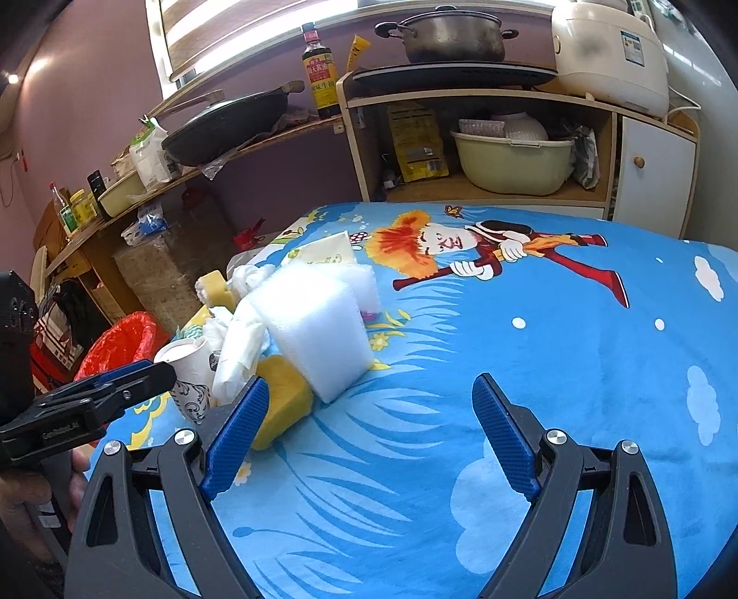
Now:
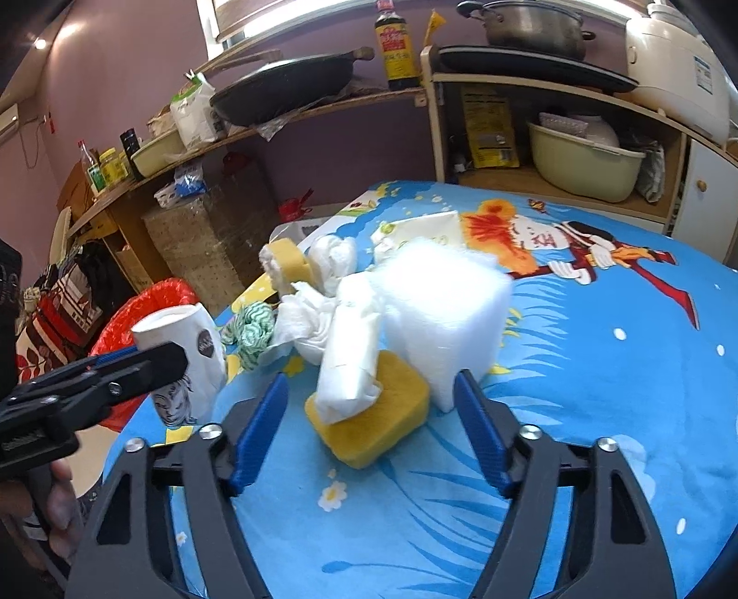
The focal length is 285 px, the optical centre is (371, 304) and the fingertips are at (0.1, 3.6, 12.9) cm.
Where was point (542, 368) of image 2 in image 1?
[424, 362]
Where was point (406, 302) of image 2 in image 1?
[265, 312]
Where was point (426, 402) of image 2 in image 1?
[306, 395]
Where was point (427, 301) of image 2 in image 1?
[281, 310]
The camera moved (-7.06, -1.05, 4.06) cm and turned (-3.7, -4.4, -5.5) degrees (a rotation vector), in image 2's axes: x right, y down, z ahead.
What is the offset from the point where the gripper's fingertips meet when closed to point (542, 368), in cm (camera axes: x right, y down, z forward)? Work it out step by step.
Same point in image 1: (424, 362)
Lens distortion: too large to triangulate
Depth ≈ 17.8 cm
Right of the camera ≈ 12.5 cm
Down from the camera ≈ 4.7 cm
Offset = (right, down, depth) - fingertips = (12.5, 4.7, 17.8) - (0.1, 3.6, 12.9) = (12.4, 1.1, 4.9) cm
Between the fingers? no
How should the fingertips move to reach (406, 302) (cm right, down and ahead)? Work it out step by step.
Same point in image 1: (265, 312)
Lens distortion: small
With the camera's turn undone = (265, 312) rotated by (3.7, 4.4, 5.5) degrees = (290, 285)
Parallax in x = 290 - 406 = -116 px
Pixels from centre = 290 - 371 = -81 px
Depth = (focal length × move right - pixels from centre × move ahead) / parallax = (285 × (-7.06) - (-81) × 4.06) / (-116) = (-2012.1 - (-328.86)) / (-116) = -1683.24 / (-116) = 14.5 cm
Right of the camera = (x - centre x) × depth / focal length = (406 - 371) × 14.5 / 285 = 1.8 cm
Down from the camera = (y - centre y) × depth / focal length = (302 - 304) × 14.5 / 285 = -0.1 cm
Offset = (right, down, depth) - fingertips = (1.8, -0.1, 14.5) - (0.1, 3.6, 12.9) = (1.7, -3.7, 1.6) cm
Between the fingers? no
